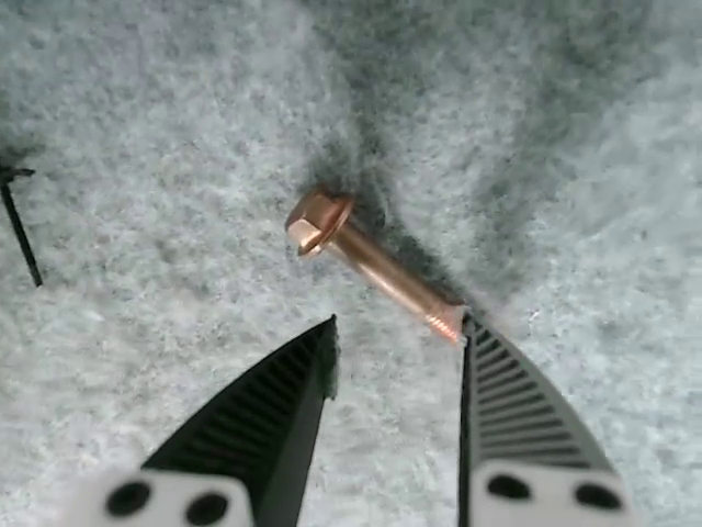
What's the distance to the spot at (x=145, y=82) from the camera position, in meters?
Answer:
0.127 meters
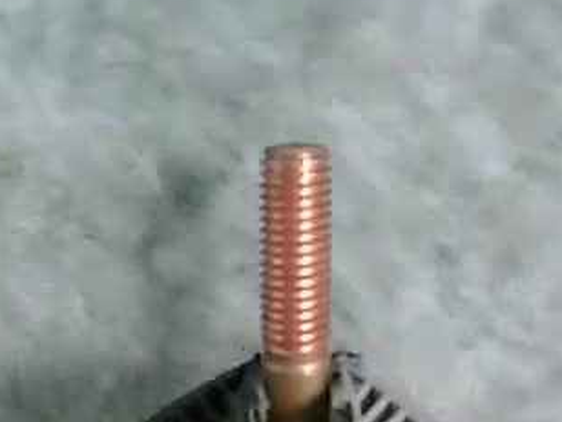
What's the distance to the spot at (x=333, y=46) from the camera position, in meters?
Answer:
0.133 meters
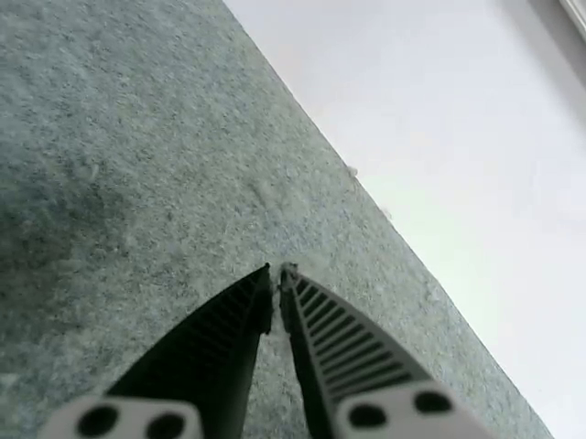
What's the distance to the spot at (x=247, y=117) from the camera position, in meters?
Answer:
0.393 meters
